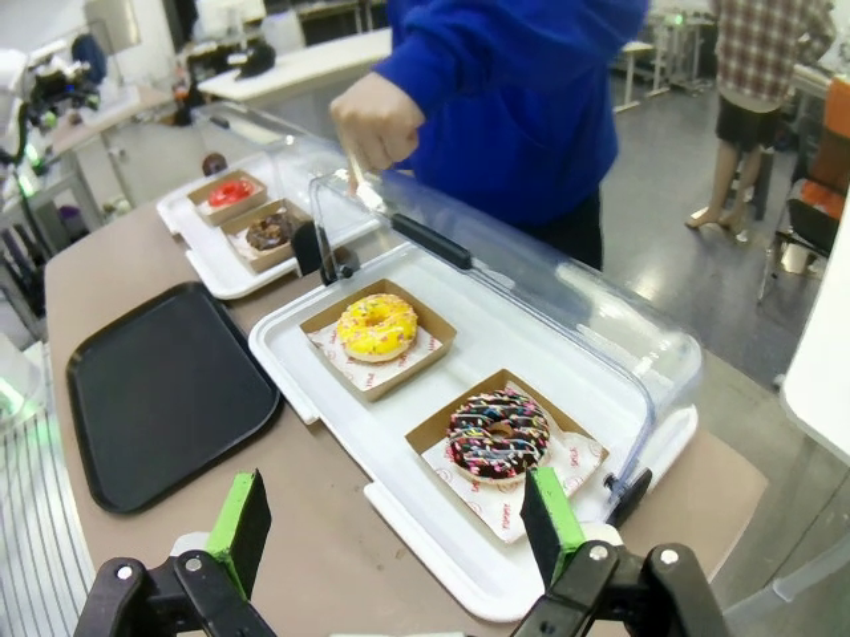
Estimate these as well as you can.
To grasp the yellow donut, what opening width is needed? Use centimeters.
Answer: Around 9.1 centimetres.
What's the camera's distance to the yellow donut? Use centimeters.
Answer: Around 53.1 centimetres.
Let me check the distance from the black tray at x=169, y=390 to the cardboard holder at x=432, y=321. Use centimeters.
Answer: Around 34.1 centimetres.
